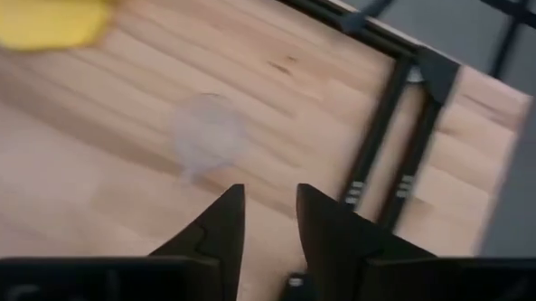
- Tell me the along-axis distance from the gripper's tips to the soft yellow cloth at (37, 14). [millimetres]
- approx. 287 millimetres
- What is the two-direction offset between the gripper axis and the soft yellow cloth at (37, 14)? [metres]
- 0.264 metres to the left, then 0.080 metres up
